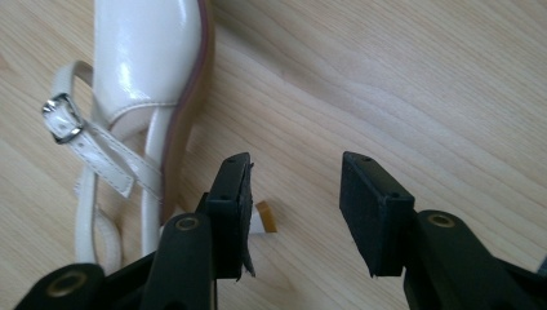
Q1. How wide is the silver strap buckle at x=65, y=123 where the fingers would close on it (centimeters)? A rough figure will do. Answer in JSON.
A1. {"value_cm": 1}

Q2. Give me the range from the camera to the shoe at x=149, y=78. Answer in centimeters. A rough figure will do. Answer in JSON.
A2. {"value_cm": 11}

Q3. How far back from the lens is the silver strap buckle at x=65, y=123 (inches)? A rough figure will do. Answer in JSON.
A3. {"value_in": 4}

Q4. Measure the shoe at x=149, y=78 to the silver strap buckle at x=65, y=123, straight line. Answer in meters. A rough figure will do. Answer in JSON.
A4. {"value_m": 0.03}

